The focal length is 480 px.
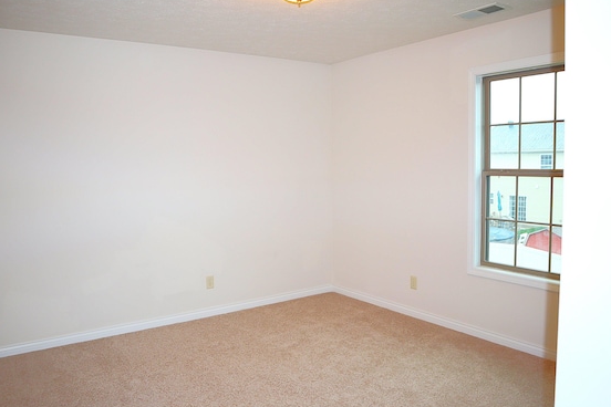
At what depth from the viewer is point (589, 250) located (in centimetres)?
109

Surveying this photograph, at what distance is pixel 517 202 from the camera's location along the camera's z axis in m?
3.93

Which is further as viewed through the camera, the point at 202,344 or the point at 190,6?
the point at 202,344

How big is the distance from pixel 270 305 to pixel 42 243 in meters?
2.23

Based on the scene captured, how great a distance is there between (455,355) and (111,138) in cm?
329

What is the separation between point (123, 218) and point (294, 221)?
1.82 m

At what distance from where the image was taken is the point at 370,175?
16.4ft

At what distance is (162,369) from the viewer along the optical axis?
3484 mm

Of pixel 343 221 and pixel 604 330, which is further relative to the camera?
pixel 343 221

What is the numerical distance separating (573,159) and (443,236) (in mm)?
3328

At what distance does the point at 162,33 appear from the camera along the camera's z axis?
3854mm

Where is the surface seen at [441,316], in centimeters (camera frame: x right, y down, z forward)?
(122, 102, 441)

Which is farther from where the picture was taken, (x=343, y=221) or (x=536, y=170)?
(x=343, y=221)

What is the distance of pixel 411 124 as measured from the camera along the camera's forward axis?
451cm

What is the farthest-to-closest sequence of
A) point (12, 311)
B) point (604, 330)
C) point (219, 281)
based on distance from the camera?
point (219, 281) > point (12, 311) > point (604, 330)

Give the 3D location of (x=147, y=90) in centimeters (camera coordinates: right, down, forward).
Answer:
(-140, -100, 423)

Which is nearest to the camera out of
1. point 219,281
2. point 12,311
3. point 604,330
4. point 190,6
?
point 604,330

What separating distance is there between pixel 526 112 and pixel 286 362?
266 cm

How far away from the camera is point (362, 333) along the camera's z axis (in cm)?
419

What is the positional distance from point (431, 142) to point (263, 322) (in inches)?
88.2

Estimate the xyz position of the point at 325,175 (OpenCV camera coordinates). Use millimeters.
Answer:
(228, -318, 5447)

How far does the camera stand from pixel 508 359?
3.63 meters

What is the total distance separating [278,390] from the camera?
10.4ft
